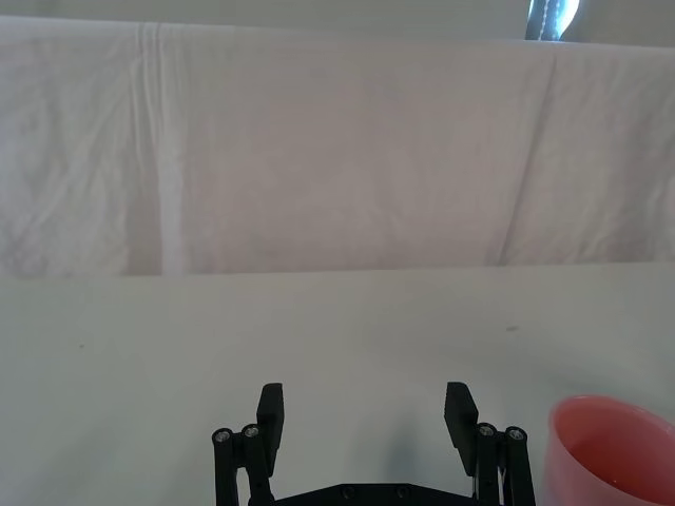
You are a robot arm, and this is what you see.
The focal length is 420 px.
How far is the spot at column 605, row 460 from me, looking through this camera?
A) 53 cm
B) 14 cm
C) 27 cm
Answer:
C
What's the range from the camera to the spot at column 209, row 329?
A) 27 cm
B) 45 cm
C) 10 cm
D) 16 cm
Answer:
B
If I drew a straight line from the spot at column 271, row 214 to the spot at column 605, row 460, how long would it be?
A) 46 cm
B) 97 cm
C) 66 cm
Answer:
A
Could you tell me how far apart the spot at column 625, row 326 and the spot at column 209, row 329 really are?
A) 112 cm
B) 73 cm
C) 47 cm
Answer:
C
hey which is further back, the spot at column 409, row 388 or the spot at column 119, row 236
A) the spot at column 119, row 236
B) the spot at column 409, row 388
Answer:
A
